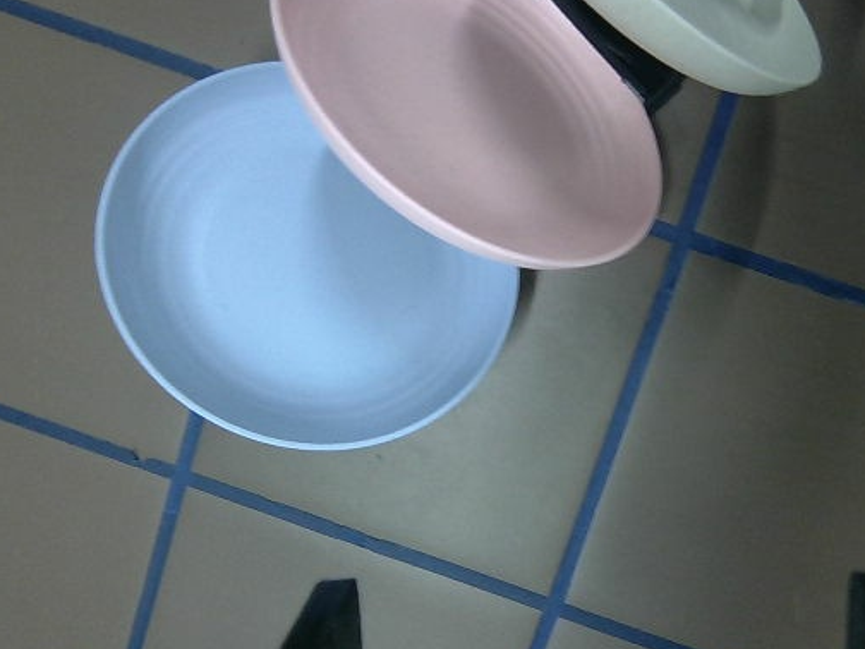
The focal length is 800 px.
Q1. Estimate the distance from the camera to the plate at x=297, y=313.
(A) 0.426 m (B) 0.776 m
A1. A

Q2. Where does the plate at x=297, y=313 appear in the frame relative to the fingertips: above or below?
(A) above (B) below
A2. A

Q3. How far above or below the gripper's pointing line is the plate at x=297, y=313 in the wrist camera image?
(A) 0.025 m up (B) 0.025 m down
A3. A

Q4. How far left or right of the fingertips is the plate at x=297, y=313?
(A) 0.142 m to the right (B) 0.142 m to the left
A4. B

